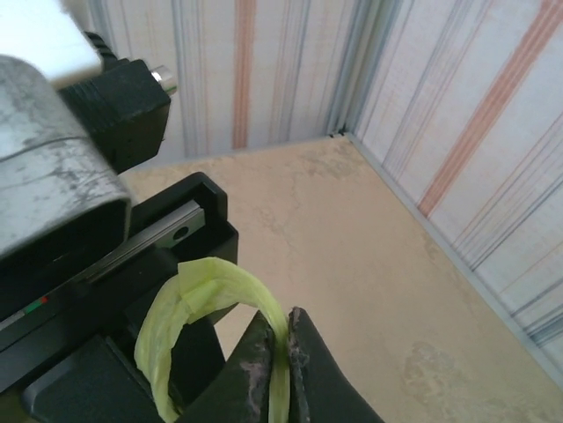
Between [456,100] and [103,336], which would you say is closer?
[103,336]

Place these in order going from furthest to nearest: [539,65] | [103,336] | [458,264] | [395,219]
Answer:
1. [395,219]
2. [458,264]
3. [539,65]
4. [103,336]

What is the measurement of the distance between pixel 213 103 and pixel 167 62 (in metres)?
0.118

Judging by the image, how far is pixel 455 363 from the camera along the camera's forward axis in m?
0.461

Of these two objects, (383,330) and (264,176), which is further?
(264,176)

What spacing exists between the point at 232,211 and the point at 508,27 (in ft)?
1.577

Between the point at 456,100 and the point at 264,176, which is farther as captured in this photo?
the point at 264,176

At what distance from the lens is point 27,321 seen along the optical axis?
82mm

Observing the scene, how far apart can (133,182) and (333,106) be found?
470 millimetres

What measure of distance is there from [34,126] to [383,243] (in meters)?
0.589

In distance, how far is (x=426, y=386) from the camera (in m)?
0.437

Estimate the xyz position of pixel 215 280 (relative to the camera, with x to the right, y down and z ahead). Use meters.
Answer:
(-0.018, 0.020, 0.097)

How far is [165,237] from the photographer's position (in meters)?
0.108

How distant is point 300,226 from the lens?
590 millimetres

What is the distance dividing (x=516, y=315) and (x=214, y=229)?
590 millimetres

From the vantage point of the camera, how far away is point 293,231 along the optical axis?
1.910 ft

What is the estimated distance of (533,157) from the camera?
46.8 cm

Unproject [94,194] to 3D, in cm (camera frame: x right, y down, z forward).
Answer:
(-2.2, -0.2, 4.2)

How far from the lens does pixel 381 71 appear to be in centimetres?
70.1

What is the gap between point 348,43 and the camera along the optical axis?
0.698 meters

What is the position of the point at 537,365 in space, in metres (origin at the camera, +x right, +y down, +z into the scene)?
(0.357, 0.215, 0.475)

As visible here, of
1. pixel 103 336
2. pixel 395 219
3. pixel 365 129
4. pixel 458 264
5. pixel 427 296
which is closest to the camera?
pixel 103 336
